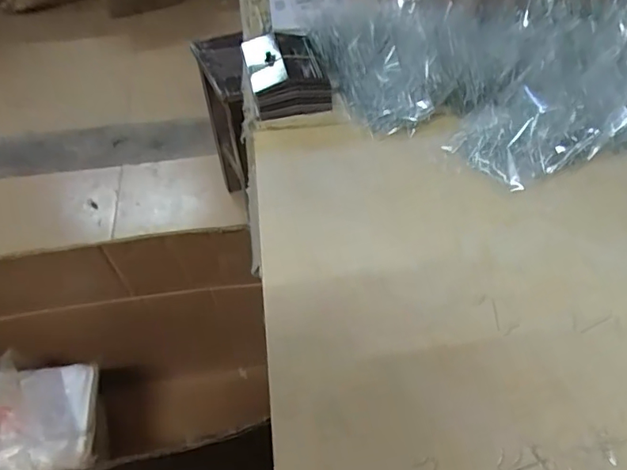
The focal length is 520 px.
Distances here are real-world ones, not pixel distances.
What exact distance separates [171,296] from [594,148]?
700mm

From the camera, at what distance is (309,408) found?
1.111ft

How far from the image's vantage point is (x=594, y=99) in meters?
0.464

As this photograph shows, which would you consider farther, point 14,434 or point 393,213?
point 14,434

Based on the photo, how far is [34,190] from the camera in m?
1.545

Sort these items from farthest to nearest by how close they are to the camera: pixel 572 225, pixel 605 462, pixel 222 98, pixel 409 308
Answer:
pixel 222 98, pixel 572 225, pixel 409 308, pixel 605 462

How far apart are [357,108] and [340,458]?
0.357 m

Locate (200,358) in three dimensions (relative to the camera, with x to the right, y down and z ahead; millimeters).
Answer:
(-220, 242, 1025)

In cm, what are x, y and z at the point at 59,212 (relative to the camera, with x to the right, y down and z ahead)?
(-73.1, -6.5, 152.6)

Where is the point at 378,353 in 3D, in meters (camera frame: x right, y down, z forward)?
(0.046, 0.083, 0.361)

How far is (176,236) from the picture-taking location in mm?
797

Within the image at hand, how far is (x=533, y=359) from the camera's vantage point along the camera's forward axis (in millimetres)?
353

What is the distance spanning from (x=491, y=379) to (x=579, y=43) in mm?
386

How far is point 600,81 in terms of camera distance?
496 millimetres

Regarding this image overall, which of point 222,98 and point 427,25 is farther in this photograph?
point 222,98

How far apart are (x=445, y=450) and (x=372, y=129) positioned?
31.7 cm

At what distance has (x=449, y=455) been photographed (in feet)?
1.028

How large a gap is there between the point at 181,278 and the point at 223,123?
49.2 cm

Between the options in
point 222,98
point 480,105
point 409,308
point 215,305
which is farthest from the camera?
point 222,98

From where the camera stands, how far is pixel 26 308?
0.878 meters

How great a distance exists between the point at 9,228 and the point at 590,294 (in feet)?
5.068

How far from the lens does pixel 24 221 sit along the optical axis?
59.84 inches
